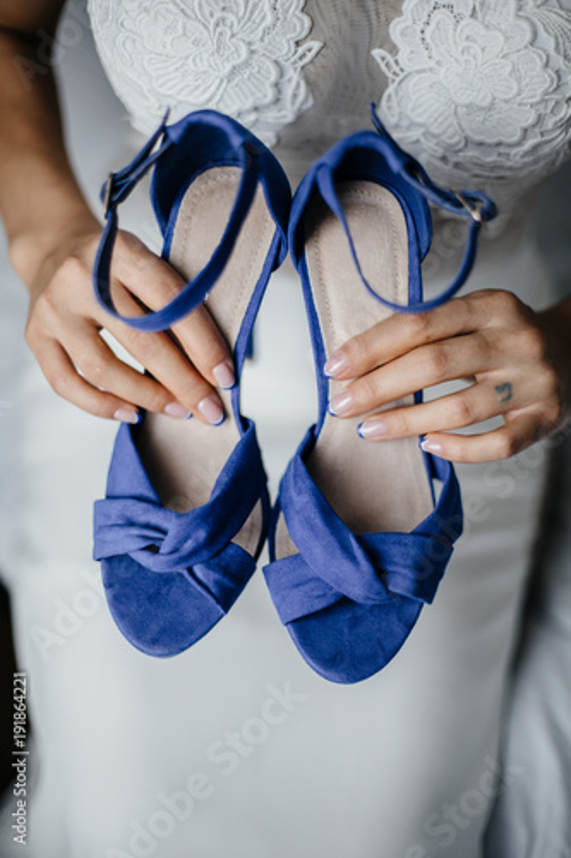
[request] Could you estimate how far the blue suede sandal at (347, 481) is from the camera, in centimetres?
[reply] Approximately 43.5 cm.
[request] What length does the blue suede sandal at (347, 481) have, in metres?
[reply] Approximately 0.235 m.
